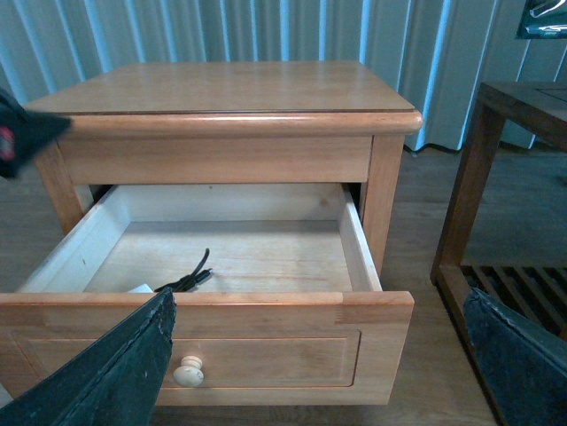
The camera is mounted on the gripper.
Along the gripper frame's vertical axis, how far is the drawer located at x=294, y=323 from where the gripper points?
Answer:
Down: 5.8 in
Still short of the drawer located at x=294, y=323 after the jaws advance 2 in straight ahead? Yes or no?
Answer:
Yes
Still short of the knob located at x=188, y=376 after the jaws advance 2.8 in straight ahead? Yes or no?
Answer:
Yes
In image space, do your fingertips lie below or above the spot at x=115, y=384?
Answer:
Above
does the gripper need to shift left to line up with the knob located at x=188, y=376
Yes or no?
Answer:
Yes
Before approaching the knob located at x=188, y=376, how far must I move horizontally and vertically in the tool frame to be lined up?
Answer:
Left: 3.5 in / down: 7.5 in
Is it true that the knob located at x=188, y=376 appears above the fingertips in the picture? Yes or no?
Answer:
No
